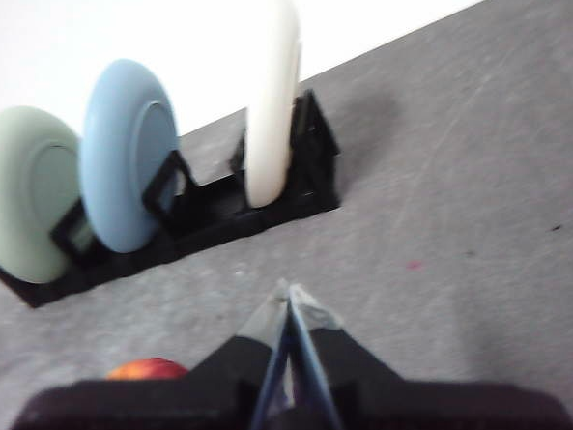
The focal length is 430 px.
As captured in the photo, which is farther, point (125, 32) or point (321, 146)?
point (125, 32)

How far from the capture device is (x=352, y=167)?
448 millimetres

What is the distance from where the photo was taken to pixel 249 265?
1.298 ft

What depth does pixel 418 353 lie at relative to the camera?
0.821 feet

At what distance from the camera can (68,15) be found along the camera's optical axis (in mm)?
714

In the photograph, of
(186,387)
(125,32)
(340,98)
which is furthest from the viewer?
(125,32)

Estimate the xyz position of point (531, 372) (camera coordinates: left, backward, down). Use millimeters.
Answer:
(-120, -213, 77)

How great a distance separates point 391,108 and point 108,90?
0.31m

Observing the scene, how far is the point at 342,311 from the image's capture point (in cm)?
30.1

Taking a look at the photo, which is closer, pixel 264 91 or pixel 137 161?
pixel 264 91

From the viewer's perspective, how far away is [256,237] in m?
0.43

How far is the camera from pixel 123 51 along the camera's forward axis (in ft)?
2.45

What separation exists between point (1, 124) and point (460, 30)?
0.57 m

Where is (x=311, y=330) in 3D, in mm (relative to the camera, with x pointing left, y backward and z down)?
(-6, -99, 26)

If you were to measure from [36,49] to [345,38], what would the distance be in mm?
526

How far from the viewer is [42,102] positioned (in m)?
0.81

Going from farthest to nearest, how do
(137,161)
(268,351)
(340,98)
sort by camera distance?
(340,98), (137,161), (268,351)

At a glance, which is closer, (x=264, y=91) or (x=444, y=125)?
(x=264, y=91)

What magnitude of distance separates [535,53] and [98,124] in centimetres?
43.8

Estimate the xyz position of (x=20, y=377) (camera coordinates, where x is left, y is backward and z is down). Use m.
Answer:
(0.255, -0.422, 0.156)

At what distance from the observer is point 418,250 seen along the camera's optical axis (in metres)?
0.31

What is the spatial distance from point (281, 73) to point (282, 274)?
0.16 m

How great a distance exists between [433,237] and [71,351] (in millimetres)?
345
